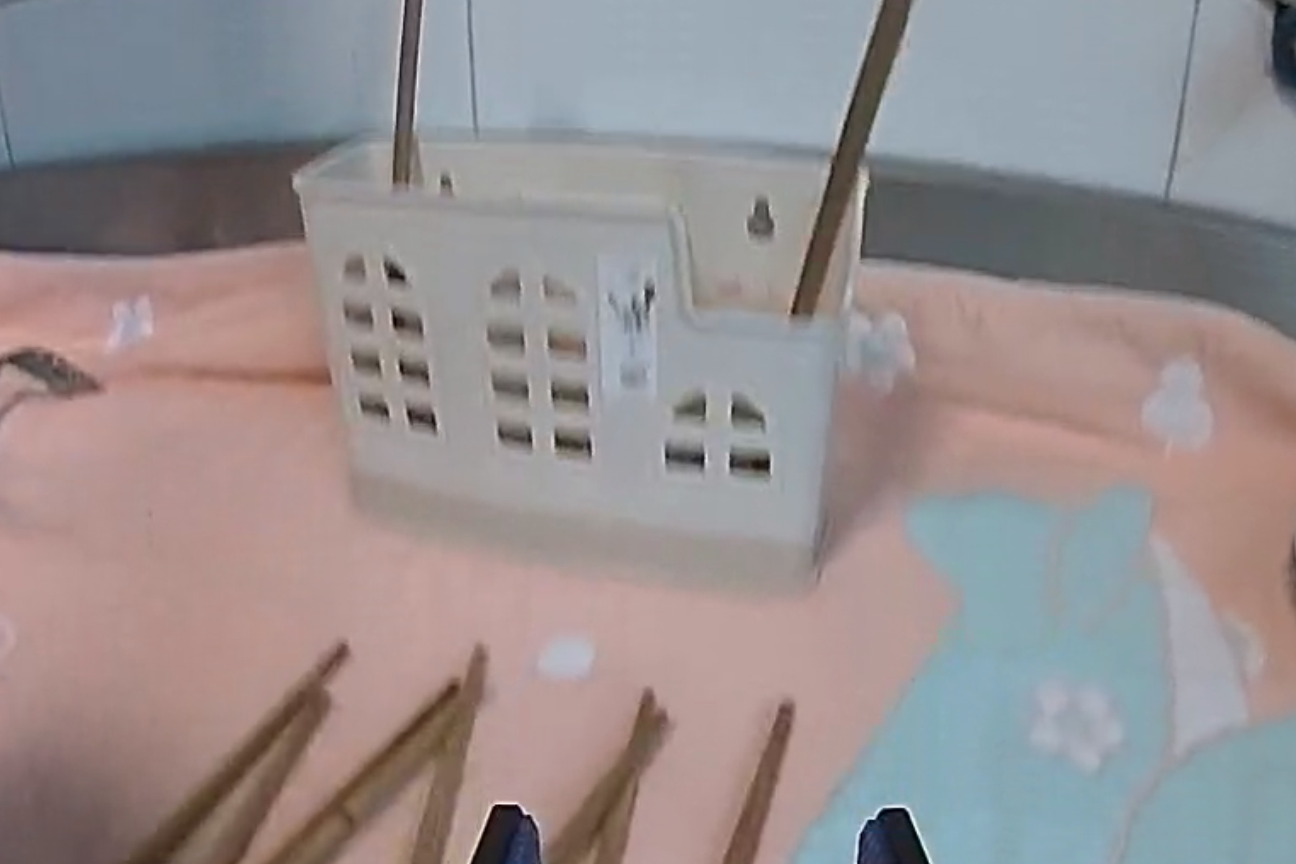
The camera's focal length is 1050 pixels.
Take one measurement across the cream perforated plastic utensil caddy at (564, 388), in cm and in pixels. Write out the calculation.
Physical span ≈ 15.5 cm
Edge pixels: (552, 557), (583, 140)
Span in pixels = √((583 − 552)² + (557 − 140)²) = 418 px
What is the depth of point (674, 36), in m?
0.43
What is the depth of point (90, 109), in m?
0.49
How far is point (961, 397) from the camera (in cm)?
46.8
